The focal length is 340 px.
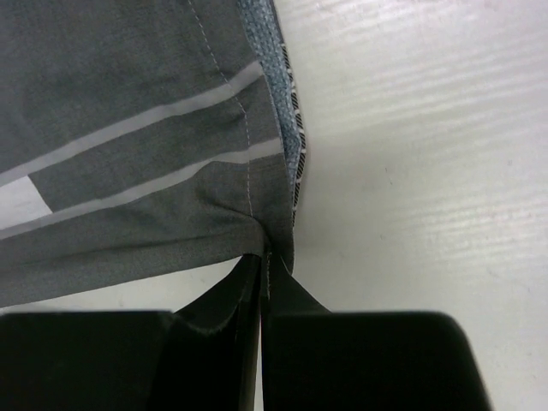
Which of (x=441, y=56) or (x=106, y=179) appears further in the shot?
(x=106, y=179)

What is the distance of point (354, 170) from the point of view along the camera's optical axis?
152 mm

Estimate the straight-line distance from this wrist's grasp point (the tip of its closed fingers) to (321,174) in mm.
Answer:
44

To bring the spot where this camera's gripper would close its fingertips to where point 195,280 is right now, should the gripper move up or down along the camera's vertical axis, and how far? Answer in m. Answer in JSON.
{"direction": "down", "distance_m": 0.022}

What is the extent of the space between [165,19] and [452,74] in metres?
0.120

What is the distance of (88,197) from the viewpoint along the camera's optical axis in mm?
190

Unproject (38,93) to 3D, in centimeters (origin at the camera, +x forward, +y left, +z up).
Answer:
(16.8, 11.9, 5.7)

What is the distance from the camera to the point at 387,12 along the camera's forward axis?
129mm

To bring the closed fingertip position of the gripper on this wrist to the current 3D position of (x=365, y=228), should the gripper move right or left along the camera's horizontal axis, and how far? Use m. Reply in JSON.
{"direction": "right", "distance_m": 0.048}

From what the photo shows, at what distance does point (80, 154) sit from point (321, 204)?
131 millimetres

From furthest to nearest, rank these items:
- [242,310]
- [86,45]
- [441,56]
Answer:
[86,45] → [441,56] → [242,310]

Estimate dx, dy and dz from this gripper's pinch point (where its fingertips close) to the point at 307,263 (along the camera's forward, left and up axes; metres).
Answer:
(0.022, -0.021, -0.009)

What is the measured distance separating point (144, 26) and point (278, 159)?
8.1 centimetres

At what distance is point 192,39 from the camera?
143 mm

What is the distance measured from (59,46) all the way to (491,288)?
23.1 centimetres

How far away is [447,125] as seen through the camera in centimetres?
13.8

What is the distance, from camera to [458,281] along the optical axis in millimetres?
159

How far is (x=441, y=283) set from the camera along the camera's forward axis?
0.529ft

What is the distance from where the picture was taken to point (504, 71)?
0.417ft

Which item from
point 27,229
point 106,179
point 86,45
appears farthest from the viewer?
point 27,229

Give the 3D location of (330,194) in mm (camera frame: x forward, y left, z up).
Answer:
(157, -25, 6)

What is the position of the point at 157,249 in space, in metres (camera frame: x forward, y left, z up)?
(0.188, 0.066, -0.023)

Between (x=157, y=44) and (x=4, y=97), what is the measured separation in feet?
0.304

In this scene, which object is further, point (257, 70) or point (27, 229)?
point (27, 229)

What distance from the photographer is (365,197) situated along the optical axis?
0.509ft

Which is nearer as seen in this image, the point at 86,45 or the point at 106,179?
the point at 86,45

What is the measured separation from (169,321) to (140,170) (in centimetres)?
15.7
